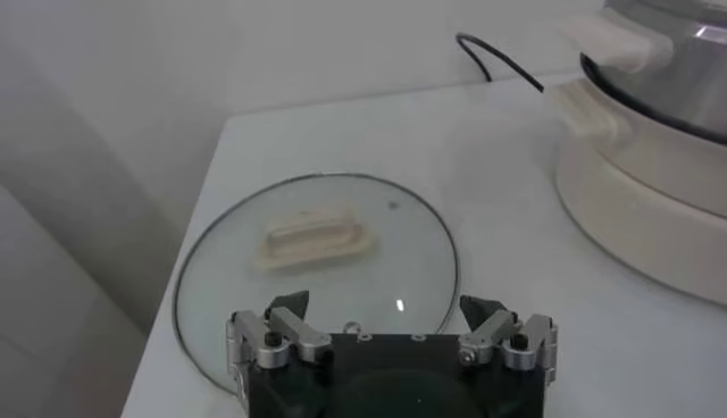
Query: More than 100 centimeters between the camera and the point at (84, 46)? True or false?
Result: False
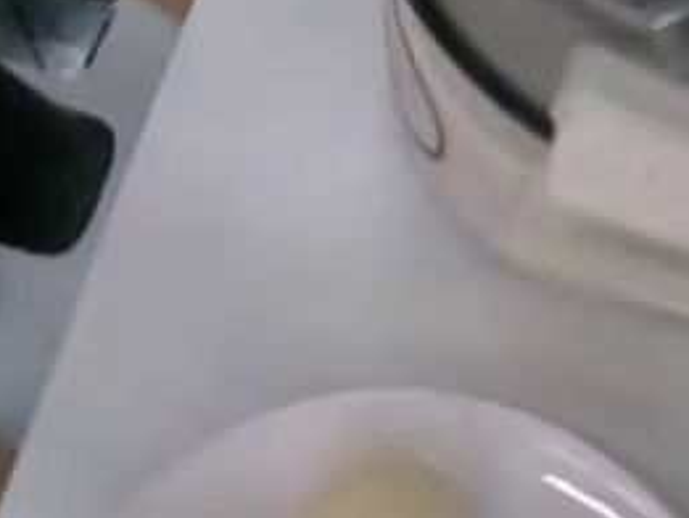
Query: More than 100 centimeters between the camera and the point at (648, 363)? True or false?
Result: False
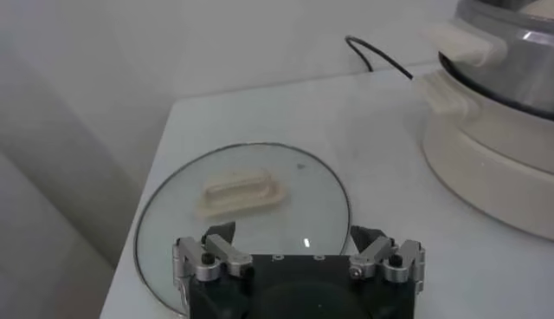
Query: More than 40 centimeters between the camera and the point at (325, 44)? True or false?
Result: True
